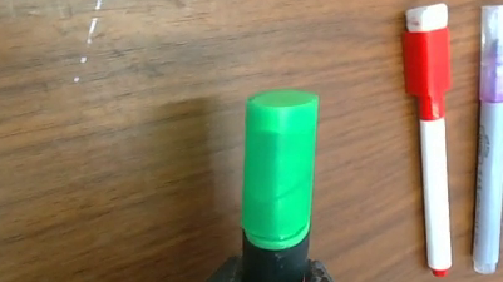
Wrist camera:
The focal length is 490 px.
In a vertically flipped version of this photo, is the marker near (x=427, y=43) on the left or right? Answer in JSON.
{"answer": "right"}
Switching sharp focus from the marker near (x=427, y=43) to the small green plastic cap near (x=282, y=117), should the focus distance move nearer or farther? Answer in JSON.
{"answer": "nearer"}
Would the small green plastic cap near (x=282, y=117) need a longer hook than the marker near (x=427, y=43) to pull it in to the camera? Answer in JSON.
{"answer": "no"}
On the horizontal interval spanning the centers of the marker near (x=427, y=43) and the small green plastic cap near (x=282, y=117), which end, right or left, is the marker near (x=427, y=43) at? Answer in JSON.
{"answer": "right"}
